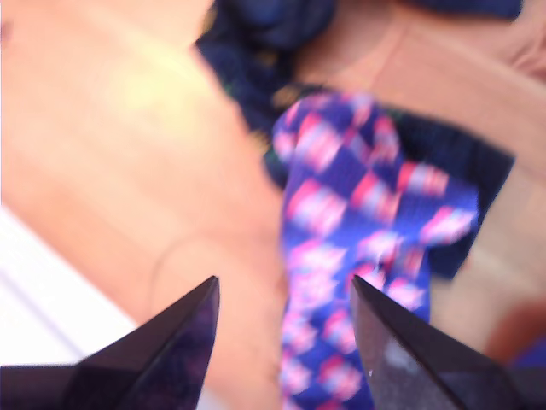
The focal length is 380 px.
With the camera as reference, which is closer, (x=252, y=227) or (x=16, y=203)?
(x=252, y=227)

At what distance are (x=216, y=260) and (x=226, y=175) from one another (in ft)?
0.194

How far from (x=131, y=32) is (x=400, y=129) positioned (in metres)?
0.210

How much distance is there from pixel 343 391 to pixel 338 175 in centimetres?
13.6

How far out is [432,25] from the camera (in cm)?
22.8

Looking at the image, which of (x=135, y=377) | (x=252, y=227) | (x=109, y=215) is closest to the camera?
(x=135, y=377)

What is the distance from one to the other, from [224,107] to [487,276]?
0.194 metres

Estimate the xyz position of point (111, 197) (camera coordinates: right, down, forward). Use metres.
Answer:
(-0.126, -0.007, 0.291)

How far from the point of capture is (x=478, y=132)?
0.220 m

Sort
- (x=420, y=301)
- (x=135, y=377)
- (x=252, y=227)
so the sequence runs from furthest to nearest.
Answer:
(x=252, y=227)
(x=420, y=301)
(x=135, y=377)

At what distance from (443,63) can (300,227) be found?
0.140m

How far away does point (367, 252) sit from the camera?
17.4 centimetres

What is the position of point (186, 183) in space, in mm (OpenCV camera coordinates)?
(-65, -17, 273)

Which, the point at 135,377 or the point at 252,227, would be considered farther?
the point at 252,227

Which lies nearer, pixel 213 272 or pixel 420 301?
pixel 420 301

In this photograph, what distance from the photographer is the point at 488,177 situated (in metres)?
0.205

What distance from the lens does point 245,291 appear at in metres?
0.259

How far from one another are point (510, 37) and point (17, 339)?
0.396m

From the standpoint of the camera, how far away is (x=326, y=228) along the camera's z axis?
0.535ft

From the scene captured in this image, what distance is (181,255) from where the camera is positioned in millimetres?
273

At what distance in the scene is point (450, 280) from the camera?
222mm

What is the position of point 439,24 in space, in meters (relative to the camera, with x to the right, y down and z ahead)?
(0.094, -0.107, 0.227)

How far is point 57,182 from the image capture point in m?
0.305
